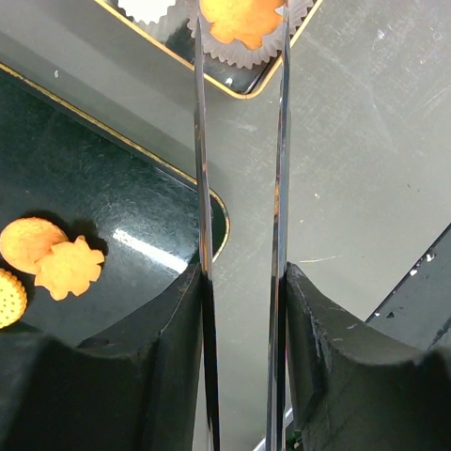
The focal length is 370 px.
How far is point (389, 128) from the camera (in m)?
0.251
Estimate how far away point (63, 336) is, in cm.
27.5
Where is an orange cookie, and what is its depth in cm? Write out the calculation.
Location: (26, 240)
Edges: (8, 263), (48, 220)
Span in pixels = sqrt((48 - 8)^2 + (263 - 220)^2) = 59 px
Real span: about 4.0 cm
Distance = focal length * real span / span in pixels = 370 * 4.0 / 59 = 25.1 cm
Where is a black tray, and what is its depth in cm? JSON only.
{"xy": [18, 155], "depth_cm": 23.0}
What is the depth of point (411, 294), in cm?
29.4
